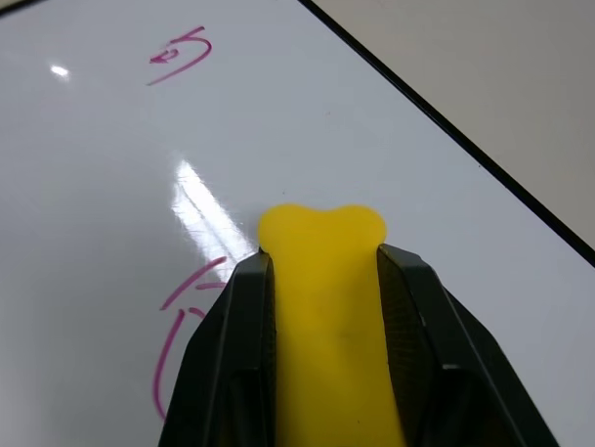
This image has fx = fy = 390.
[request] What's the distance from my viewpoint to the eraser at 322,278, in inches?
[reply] Maybe 3.7 in.
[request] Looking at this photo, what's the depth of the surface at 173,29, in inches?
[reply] Roughly 6.6 in.
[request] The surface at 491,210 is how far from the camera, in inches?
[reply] The depth is 5.3 in.
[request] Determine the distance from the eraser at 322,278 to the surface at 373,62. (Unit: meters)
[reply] Roughly 0.112 m in a straight line.
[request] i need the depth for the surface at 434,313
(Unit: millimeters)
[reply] I'd say 68 mm.
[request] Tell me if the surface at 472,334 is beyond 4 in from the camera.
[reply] nope
